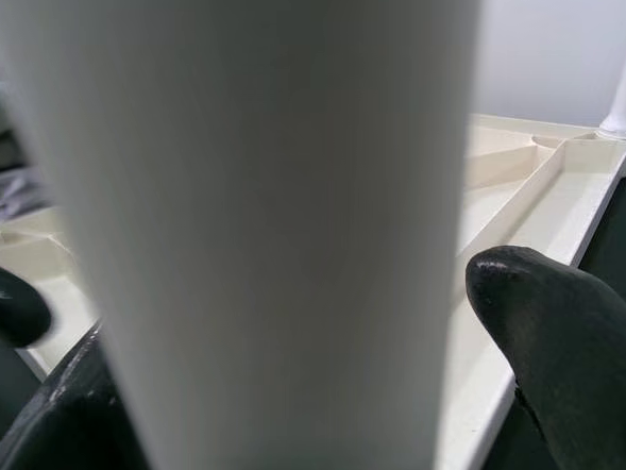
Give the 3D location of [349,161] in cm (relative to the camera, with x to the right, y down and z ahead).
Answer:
(0.5, -1.0, 5.8)

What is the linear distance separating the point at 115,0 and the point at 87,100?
13 millimetres

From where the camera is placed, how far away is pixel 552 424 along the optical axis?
69mm

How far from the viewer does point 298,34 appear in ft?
0.160

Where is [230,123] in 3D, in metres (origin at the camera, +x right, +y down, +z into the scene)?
(-0.010, -0.013, 0.051)

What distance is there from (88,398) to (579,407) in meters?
0.072

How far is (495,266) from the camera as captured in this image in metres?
0.087

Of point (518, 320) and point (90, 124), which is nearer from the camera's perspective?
point (90, 124)

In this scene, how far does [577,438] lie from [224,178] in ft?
0.210

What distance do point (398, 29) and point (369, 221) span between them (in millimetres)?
29

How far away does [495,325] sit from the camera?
86 mm

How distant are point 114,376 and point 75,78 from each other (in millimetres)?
43

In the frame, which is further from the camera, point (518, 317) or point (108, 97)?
point (518, 317)

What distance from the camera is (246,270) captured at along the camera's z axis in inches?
2.27

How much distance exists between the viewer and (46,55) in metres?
0.053

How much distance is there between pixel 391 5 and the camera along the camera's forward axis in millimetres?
59

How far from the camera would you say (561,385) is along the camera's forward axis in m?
0.068

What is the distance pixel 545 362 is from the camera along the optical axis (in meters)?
0.071

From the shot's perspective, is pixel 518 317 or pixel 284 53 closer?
pixel 284 53

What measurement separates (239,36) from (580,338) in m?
0.065

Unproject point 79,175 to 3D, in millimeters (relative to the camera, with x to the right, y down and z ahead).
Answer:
(-33, -8, 60)
